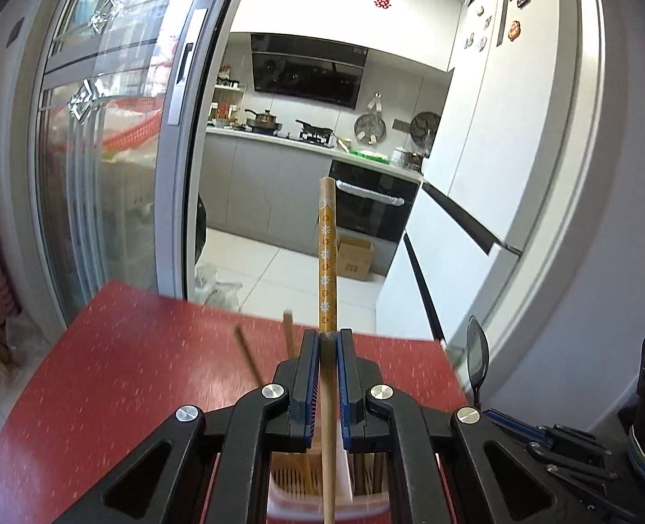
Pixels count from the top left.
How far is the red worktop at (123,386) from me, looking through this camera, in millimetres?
approximately 304 mm

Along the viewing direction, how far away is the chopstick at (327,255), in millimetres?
approximately 137 mm

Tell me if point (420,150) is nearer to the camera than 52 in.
nope

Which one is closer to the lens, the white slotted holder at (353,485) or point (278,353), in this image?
the white slotted holder at (353,485)

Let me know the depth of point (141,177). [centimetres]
approximately 54.2 cm

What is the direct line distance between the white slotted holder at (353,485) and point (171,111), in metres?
approximately 0.567 m

